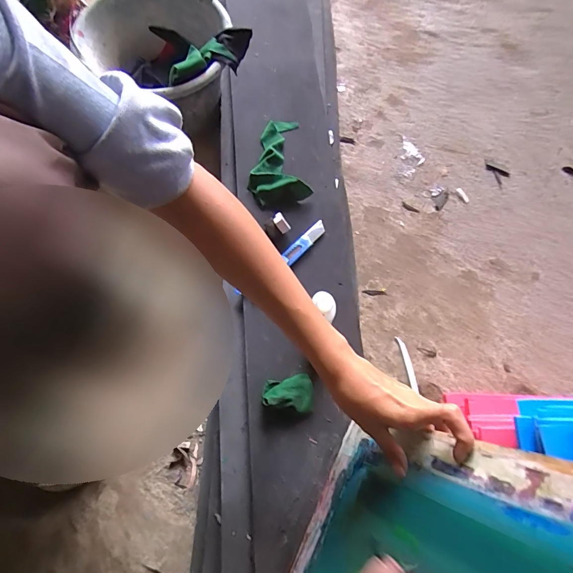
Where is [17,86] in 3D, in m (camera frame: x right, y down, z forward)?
(-0.146, -0.109, 0.199)

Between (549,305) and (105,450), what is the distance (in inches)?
27.35

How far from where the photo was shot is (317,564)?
364mm

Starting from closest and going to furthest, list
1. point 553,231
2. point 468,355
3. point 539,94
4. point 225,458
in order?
1. point 225,458
2. point 468,355
3. point 553,231
4. point 539,94

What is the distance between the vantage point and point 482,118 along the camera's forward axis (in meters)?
0.709

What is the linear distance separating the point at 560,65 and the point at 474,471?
87.4 centimetres

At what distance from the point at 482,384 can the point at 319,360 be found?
33.4 cm

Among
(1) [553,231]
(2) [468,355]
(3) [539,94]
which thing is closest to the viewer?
(2) [468,355]

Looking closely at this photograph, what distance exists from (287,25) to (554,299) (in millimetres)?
685

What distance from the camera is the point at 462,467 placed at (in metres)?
0.287

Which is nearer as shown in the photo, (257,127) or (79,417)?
(79,417)

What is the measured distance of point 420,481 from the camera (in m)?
0.315

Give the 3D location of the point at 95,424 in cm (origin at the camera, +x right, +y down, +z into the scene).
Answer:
(-26.2, 18.9, 50.4)

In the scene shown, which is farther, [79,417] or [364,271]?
[364,271]

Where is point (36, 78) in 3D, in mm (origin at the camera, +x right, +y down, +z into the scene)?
(-138, -115, 202)

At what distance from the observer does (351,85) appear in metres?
0.738

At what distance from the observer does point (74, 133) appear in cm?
23.0

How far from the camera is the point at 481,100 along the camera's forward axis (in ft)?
2.365

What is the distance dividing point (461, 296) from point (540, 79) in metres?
0.518

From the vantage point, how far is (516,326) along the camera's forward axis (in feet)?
1.863

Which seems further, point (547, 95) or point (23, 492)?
point (547, 95)

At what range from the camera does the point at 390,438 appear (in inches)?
13.31

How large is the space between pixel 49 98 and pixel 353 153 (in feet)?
1.816
